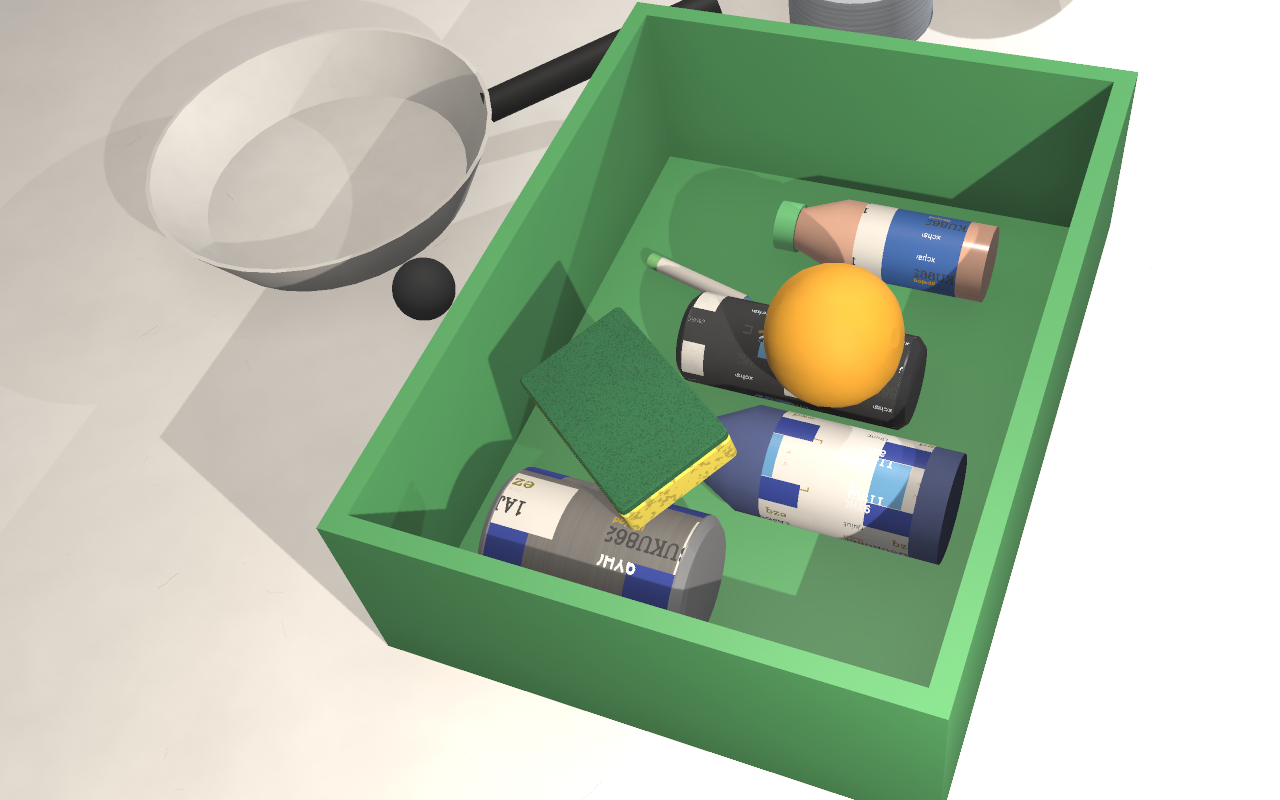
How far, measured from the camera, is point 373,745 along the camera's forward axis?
71.0 cm

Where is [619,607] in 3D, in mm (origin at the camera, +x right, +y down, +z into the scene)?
(-9, 90, 601)

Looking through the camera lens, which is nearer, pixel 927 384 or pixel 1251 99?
pixel 927 384

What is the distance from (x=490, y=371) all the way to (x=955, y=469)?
254 mm

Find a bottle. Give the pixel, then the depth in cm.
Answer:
(894,245), 80.9 cm

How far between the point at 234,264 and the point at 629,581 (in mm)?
420

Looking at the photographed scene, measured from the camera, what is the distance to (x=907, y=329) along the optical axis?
82.1 centimetres

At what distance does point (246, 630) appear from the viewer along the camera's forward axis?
0.762 metres

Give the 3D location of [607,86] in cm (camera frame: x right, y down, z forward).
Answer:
(-1.9, -18.5, 81.8)

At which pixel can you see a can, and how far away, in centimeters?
(605, 544), 67.4 centimeters

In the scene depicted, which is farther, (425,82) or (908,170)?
(425,82)

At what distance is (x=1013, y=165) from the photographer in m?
0.830

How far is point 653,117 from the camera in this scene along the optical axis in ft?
2.941

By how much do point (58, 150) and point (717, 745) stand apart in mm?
700

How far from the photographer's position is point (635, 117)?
2.849 feet

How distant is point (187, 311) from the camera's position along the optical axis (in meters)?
0.919

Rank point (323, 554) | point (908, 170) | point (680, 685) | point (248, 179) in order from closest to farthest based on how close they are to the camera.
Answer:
point (680, 685) < point (323, 554) < point (908, 170) < point (248, 179)

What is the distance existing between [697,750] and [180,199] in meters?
0.536

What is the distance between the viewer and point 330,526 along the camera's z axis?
649mm
